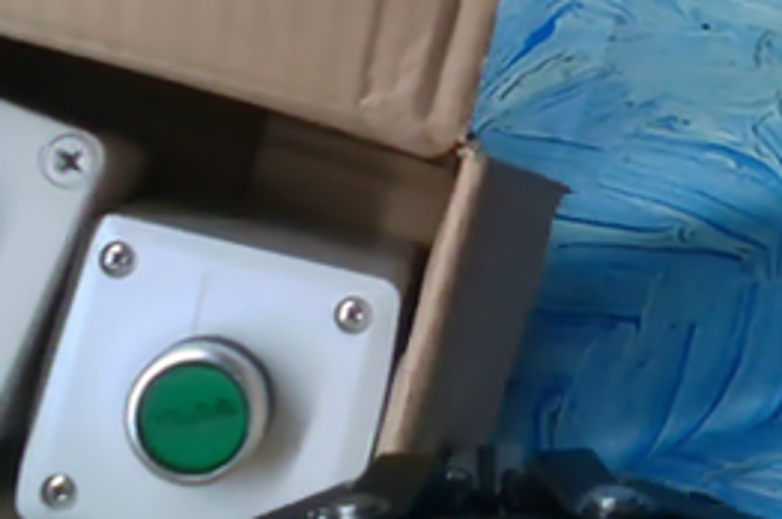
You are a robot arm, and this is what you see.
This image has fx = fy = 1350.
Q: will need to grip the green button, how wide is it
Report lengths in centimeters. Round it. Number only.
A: 2
